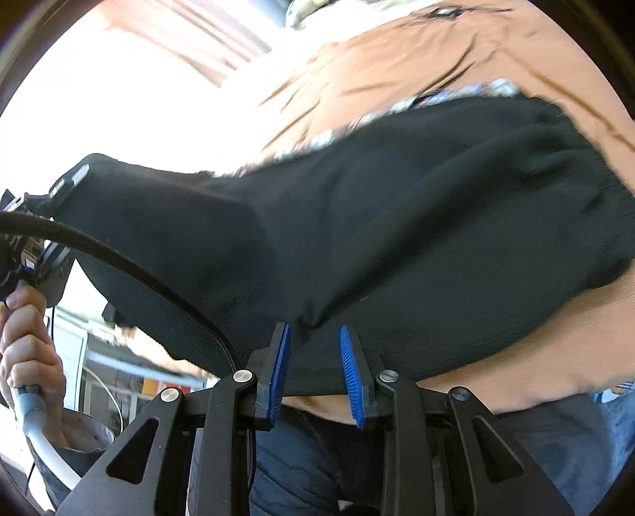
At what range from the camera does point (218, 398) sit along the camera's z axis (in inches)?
2.58

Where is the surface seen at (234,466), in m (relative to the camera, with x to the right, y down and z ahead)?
(-0.019, 0.045, 0.043)

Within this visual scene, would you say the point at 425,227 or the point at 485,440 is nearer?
the point at 485,440

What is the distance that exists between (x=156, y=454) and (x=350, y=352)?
7.7 centimetres

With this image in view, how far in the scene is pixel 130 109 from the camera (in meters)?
1.020

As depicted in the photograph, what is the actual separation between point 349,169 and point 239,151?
1.512ft

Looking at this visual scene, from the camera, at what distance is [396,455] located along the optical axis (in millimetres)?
47

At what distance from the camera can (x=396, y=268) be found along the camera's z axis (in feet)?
0.555

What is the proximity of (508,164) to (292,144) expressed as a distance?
0.356 metres

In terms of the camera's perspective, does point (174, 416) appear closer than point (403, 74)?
Yes

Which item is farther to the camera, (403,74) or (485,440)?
(403,74)

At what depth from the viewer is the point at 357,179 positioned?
225mm

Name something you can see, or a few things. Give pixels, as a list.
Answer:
- pants [397,222]
- black cable [119,258]

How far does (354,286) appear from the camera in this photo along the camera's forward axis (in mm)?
180

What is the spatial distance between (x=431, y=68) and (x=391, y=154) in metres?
0.214

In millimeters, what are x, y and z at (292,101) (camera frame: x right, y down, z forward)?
(-55, -416, 516)

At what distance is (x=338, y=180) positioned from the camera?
24.1 cm

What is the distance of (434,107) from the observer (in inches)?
7.52
